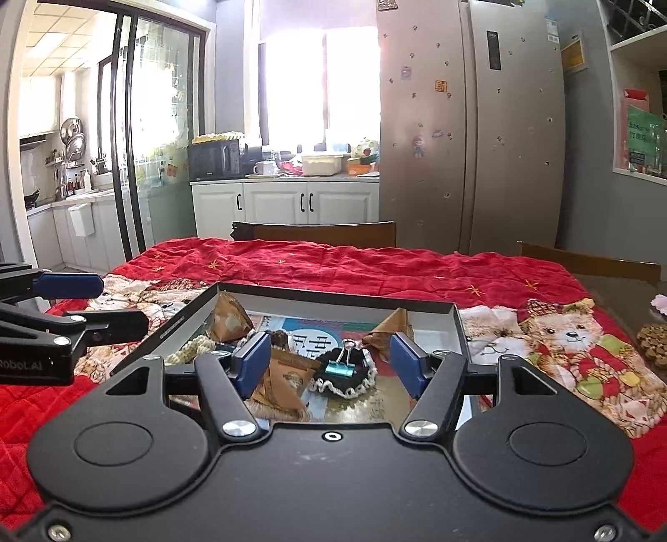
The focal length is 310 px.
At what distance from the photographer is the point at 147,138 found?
68.28 inches

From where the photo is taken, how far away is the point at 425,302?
35.9cm

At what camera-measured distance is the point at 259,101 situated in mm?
2192

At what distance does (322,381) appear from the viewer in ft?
0.873

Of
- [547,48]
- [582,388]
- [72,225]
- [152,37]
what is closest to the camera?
[582,388]

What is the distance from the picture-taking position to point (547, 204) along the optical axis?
119.8 cm

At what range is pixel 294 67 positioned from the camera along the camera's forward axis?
2052 mm

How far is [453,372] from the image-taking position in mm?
80

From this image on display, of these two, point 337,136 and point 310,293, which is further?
point 337,136

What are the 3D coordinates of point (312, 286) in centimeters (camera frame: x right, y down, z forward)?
(-3.0, 3.8, 48.9)

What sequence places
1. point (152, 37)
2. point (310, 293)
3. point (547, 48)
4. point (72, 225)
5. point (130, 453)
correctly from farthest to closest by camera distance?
point (72, 225), point (152, 37), point (547, 48), point (310, 293), point (130, 453)

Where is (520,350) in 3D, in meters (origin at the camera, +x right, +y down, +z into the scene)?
(0.225, 0.105, 0.309)

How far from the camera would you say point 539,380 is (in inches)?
2.66

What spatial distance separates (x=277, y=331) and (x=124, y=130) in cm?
188.1

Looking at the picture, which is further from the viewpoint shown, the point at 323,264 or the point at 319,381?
the point at 323,264

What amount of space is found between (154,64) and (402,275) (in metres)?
2.286

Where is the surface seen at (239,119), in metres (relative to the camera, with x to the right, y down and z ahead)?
(-0.719, -1.125, 2.189)

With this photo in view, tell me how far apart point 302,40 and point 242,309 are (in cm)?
238.8

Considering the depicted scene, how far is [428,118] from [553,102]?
649 millimetres

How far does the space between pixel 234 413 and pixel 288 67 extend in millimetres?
2550

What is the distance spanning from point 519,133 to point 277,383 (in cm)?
143.7

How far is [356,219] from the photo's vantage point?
1832 mm

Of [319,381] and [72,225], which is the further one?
[72,225]
